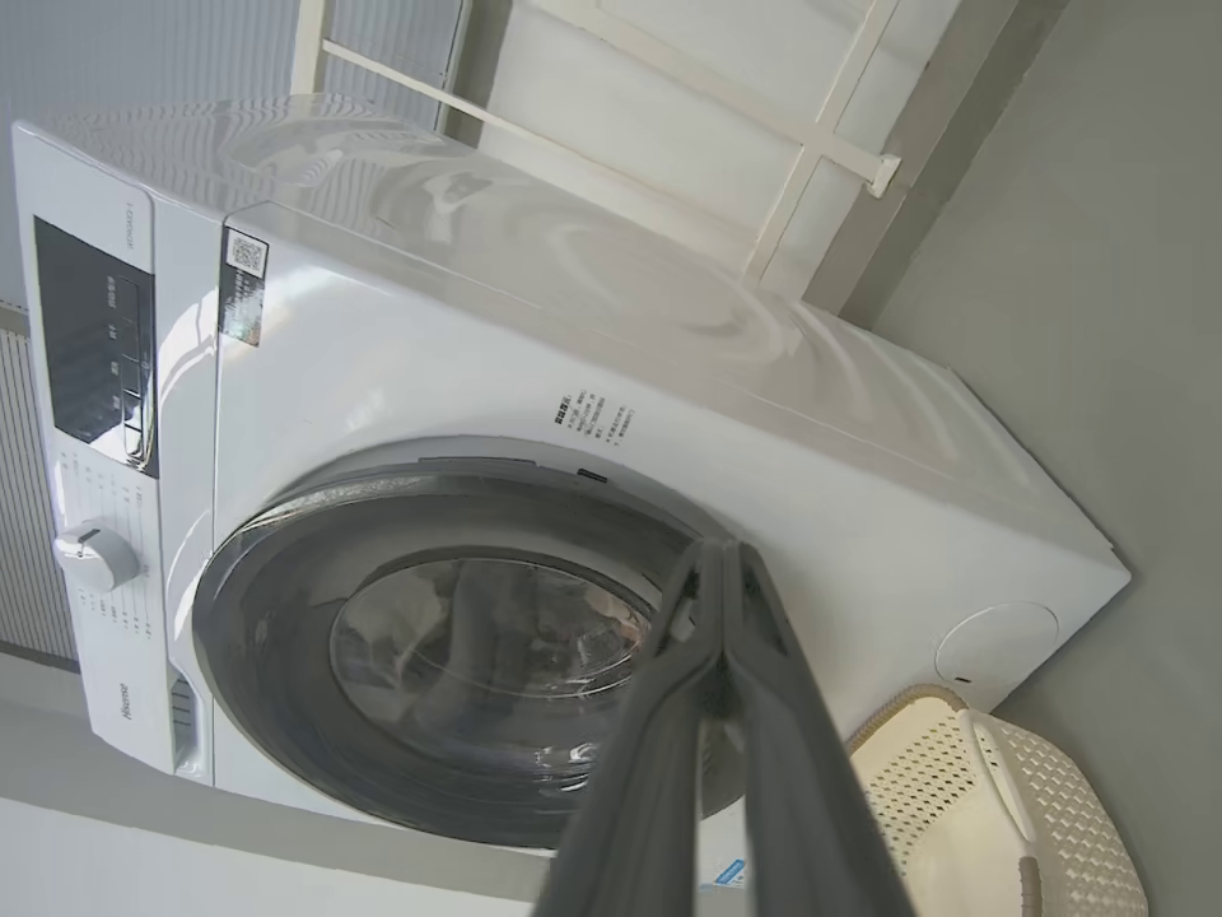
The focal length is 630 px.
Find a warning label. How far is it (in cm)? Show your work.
Location: (597, 418)
Opposite edges: (560, 401), (627, 431)
Span in pixels = sqrt((627 - 560)**2 + (431 - 401)**2) = 73 px
True span ~ 4.6 cm
Depth = focal length * true span / span in pixels = 630 * 4.6 / 73 = 39.7 cm
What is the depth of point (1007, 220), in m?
0.848
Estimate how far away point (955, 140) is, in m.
0.964
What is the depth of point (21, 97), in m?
0.944
